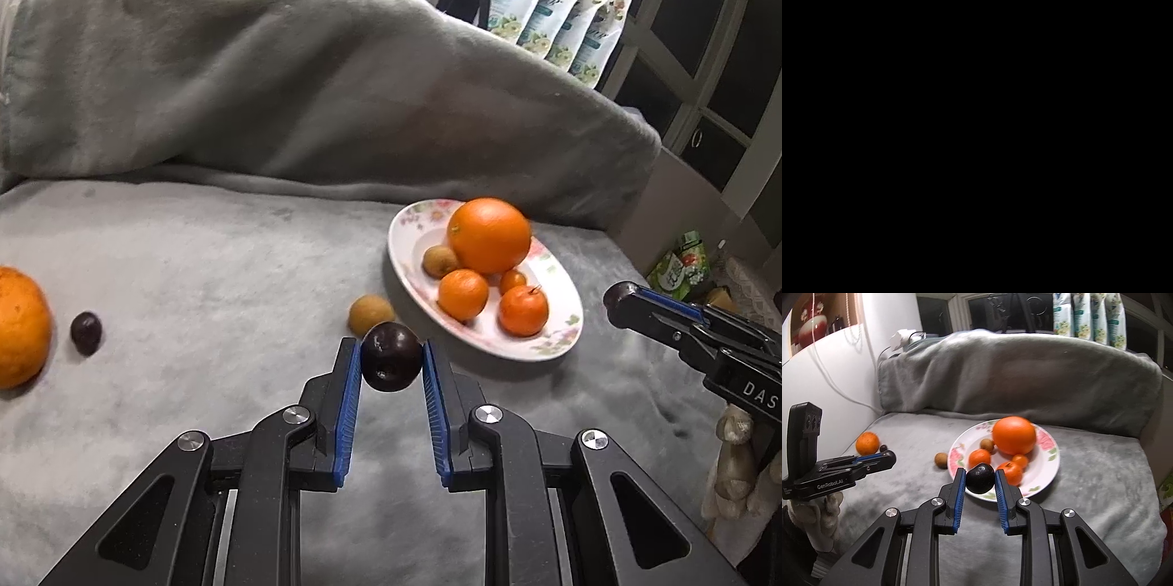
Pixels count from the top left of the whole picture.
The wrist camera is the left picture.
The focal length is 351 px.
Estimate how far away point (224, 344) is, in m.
0.185
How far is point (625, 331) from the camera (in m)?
0.318
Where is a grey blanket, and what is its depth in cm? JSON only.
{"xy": [200, 290], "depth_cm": 20.5}
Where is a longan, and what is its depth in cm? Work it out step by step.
Position in the image: (367, 313)
Edge pixels: (347, 324), (389, 303)
Span in pixels = sqrt((389 - 347)^2 + (324 - 303)^2) = 47 px
Actual span: about 3.0 cm
Distance from the camera = focal length * actual span / span in pixels = 351 * 3.0 / 47 = 22.4 cm
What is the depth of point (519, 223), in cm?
28.0
